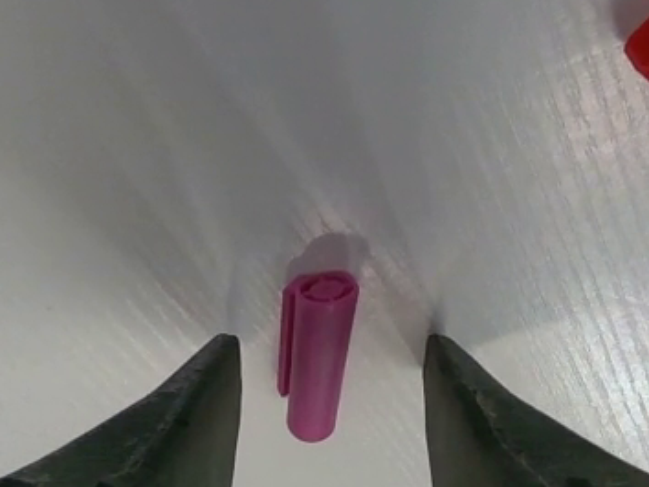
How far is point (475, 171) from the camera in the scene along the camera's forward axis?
125 millimetres

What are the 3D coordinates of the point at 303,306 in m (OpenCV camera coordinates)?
(-0.004, 0.012, 0.137)

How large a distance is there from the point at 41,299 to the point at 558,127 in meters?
0.111

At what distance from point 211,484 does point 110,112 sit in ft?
0.217

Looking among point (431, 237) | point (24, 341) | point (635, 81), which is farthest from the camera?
point (24, 341)

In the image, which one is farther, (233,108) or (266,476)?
(266,476)

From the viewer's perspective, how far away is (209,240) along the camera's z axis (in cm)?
14.0

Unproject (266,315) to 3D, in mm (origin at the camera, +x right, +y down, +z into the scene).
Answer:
(-12, 15, 150)

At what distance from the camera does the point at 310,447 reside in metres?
0.172

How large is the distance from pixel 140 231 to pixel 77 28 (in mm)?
40

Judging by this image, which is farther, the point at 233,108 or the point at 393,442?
the point at 393,442

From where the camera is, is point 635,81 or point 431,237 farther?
point 431,237

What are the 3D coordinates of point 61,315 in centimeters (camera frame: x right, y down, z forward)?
(-5.7, 1.6, 15.7)

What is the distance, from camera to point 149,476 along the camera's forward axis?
0.079 m

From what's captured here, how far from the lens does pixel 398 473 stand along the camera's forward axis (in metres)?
0.174

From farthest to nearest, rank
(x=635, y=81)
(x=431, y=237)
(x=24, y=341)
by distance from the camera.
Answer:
(x=24, y=341) → (x=431, y=237) → (x=635, y=81)

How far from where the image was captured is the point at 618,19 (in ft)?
0.352

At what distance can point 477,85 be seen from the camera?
0.116m

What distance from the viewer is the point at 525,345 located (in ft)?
0.479

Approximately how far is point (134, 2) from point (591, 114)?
7.6 cm

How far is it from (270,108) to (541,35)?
1.79 inches

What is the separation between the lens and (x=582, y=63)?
0.112 m
